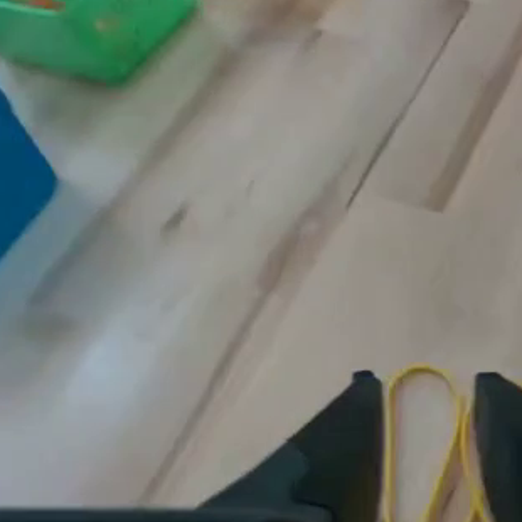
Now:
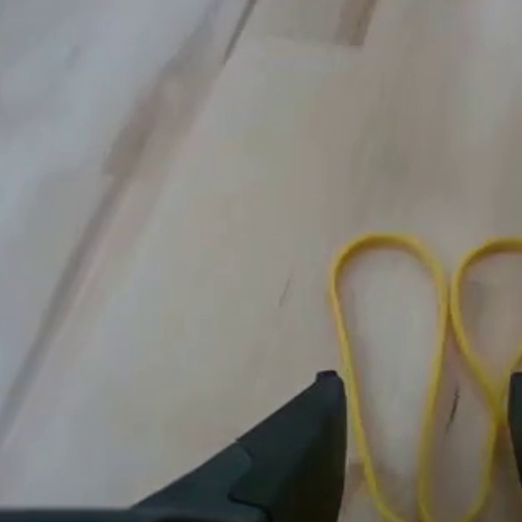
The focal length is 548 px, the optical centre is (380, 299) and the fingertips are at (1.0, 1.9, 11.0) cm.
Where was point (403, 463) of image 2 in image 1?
out of view
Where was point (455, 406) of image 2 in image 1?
[450, 495]
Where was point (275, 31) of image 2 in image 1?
[383, 193]
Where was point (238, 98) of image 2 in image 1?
[351, 242]
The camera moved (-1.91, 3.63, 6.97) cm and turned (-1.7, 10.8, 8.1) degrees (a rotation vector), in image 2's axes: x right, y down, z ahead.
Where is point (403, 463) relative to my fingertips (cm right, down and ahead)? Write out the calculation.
In image 1: out of view, so can't triangulate
Depth ≈ 11.9 cm
Right of the camera = (x - centre x) · depth / focal length = (403 - 380) · 11.9 / 548 = 0.5 cm
Down from the camera = (y - centre y) · depth / focal length = (463 - 299) · 11.9 / 548 = 3.6 cm
Offset = (right, down, depth) - fingertips = (0.5, 3.6, 11.9) - (1.0, 1.9, 11.0) = (-0.5, 1.7, 0.9) cm
Between the fingers? no
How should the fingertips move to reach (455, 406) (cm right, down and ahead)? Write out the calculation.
In image 1: (450, 495)
Lens distortion: small
Corrected for the turn = (450, 495) rotated by (1.7, -10.8, -8.1) degrees = (372, 471)
Parallax in x = 372 - 455 = -83 px
Pixels from centre = 372 - 380 = -8 px
Depth = (focal length · move right - pixels from centre · move ahead) / parallax = (548 · (-1.91) - (-8) · 6.97) / (-83) = (-1046.68 - (-55.76)) / (-83) = -990.92 / (-83) = 11.9 cm
Right of the camera = (x - centre x) · depth / focal length = (455 - 380) · 11.9 / 548 = 1.6 cm
Down from the camera = (y - centre y) · depth / focal length = (406 - 299) · 11.9 / 548 = 2.3 cm
Offset = (right, down, depth) - fingertips = (1.6, 2.3, 11.9) - (1.0, 1.9, 11.0) = (0.6, 0.4, 0.9) cm
Between the fingers? maybe
